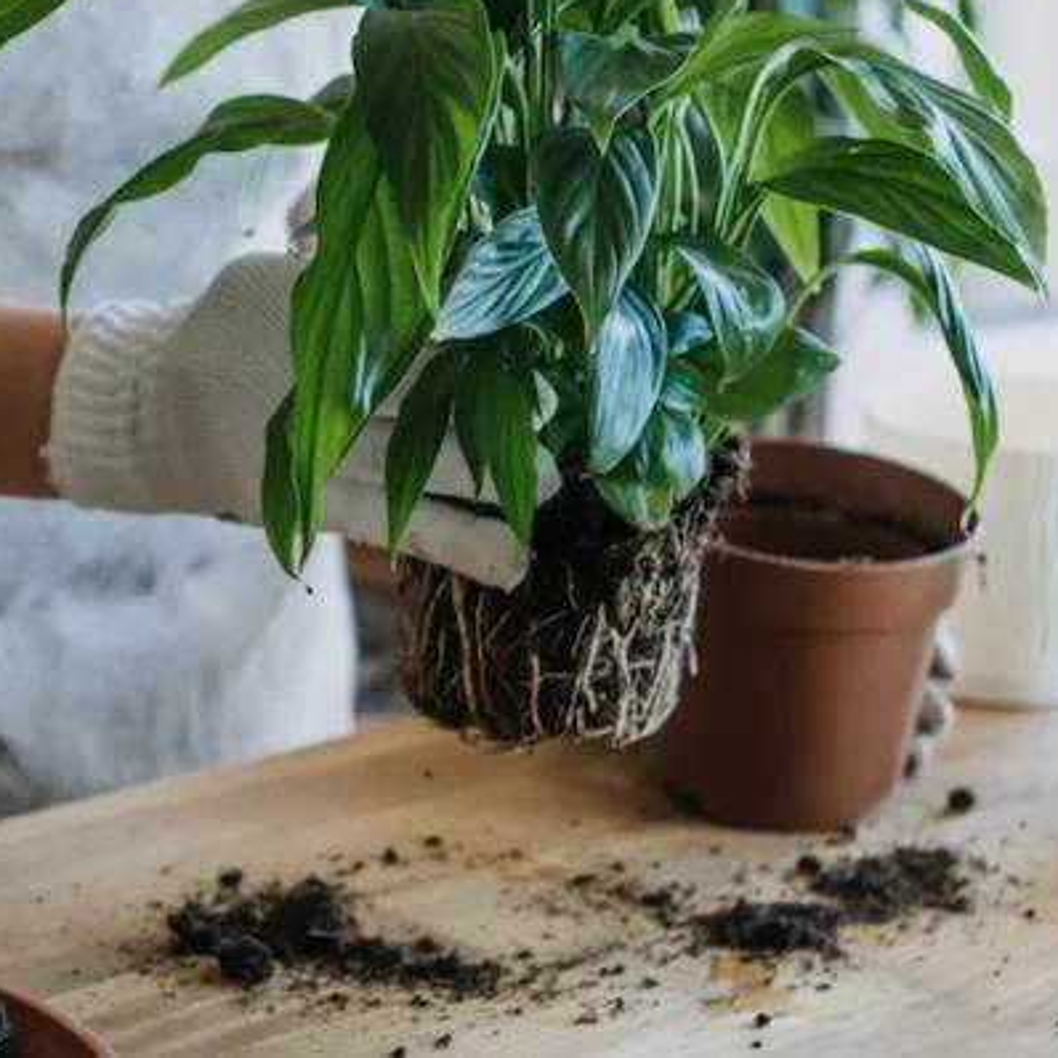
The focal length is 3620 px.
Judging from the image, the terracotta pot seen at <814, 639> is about 0.5 ft long.
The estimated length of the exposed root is 0.5 ft.
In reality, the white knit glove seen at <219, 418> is 0.3 ft wide.
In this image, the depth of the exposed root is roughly 4.1 ft.
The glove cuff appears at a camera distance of 4.4 ft.
